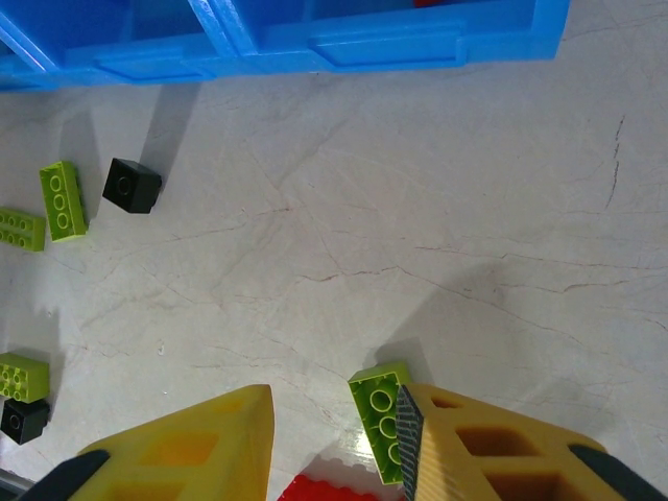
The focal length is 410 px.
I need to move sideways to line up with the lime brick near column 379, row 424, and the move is 3 cm right.
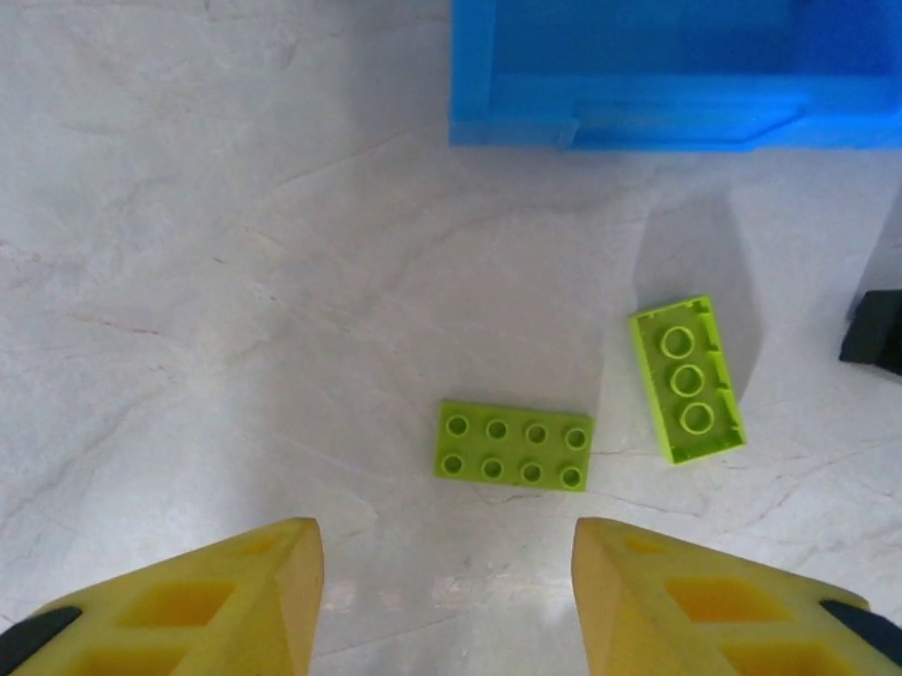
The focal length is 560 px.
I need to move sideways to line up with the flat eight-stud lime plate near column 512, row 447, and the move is 3 cm right.
